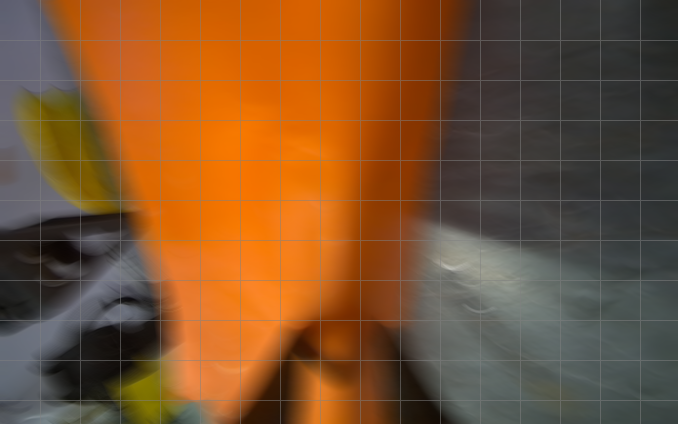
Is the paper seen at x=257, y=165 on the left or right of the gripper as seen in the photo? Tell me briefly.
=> That's left.
